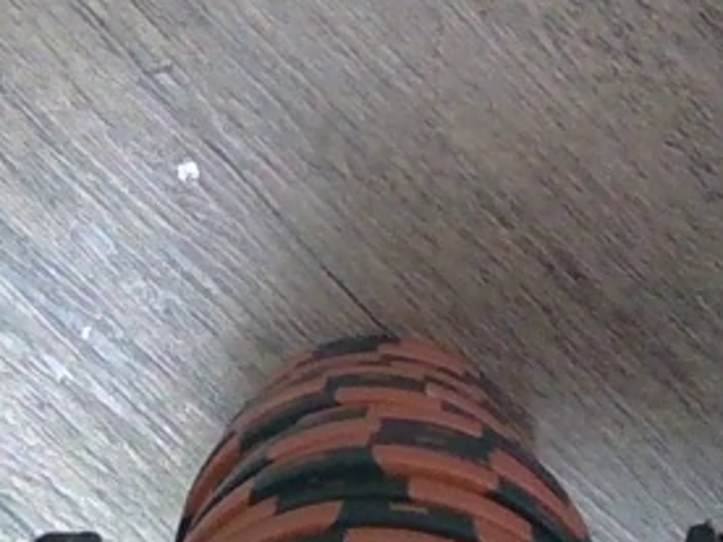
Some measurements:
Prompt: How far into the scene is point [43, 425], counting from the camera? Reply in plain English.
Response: It's 5 inches away.

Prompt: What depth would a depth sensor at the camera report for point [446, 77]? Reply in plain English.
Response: I'd say 5 inches.

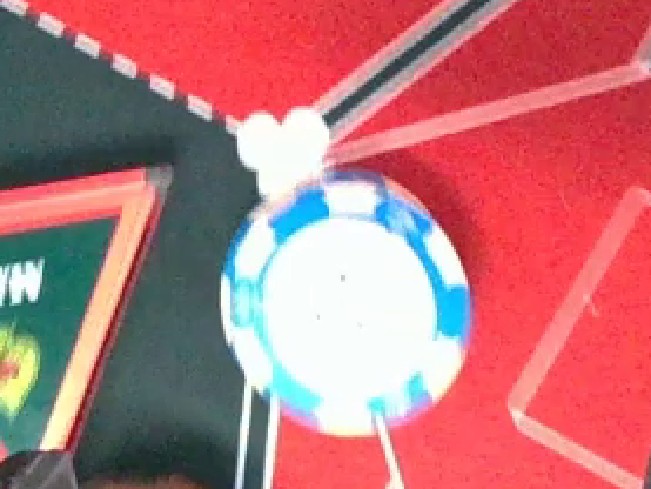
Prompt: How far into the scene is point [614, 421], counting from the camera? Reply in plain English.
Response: It's 6 inches away.

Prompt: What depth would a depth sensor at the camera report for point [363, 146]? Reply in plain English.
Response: I'd say 6 inches.

